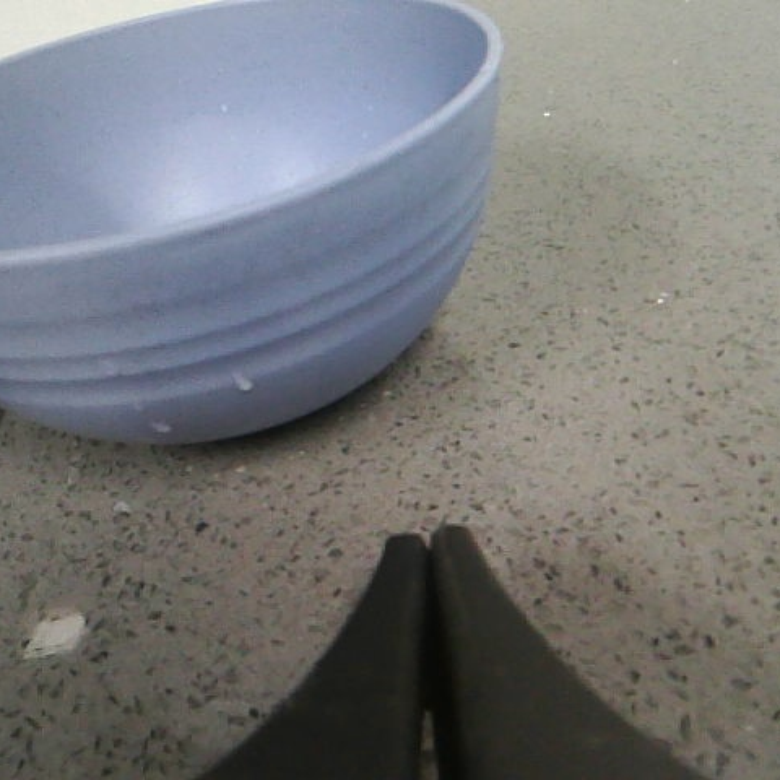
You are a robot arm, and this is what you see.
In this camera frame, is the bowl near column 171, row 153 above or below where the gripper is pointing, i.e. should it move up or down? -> Up
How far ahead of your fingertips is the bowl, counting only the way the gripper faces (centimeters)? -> 15.7 cm
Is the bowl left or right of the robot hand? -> Left
